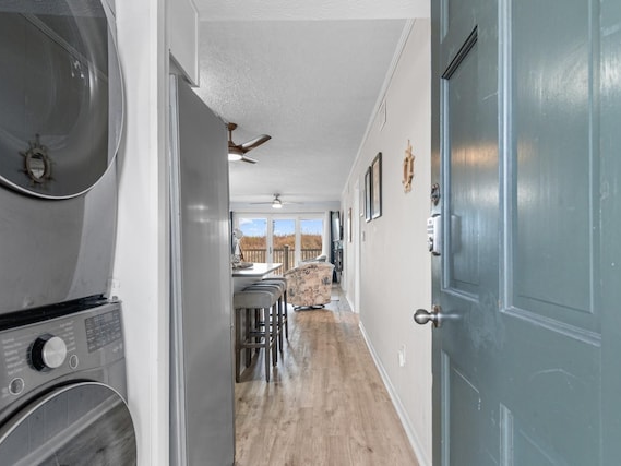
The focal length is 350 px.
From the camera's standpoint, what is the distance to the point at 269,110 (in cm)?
332

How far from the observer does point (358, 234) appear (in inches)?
208

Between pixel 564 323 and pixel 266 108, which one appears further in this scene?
pixel 266 108

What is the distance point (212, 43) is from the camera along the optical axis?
2213 millimetres

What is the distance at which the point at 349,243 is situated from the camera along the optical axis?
6783 millimetres

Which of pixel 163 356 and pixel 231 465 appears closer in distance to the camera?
pixel 163 356

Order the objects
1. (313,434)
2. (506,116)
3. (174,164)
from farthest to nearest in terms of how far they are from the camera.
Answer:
(313,434) → (174,164) → (506,116)

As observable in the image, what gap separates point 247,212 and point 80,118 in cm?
927

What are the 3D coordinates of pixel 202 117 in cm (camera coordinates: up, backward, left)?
(47, -142, 43)

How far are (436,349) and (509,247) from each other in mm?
540

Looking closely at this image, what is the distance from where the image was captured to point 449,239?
0.94 meters

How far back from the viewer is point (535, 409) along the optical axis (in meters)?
0.55

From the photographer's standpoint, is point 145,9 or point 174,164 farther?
point 174,164

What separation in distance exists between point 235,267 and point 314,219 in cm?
638

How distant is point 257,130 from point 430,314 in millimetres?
3323

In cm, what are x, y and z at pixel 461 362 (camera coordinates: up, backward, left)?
(-32, -84, -37)

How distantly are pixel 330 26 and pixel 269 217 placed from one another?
26.8 feet

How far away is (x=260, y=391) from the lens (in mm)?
2739

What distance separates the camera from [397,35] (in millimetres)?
2131

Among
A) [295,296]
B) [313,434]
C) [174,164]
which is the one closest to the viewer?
[174,164]

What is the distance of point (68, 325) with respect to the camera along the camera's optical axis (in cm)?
74

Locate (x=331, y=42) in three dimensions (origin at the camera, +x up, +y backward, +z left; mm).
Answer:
(1190, -2176, -131)

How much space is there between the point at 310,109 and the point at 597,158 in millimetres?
3065
